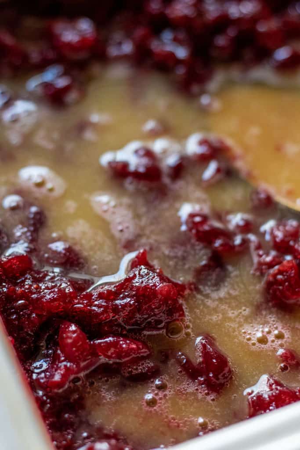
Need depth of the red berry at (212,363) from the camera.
8.7 in.
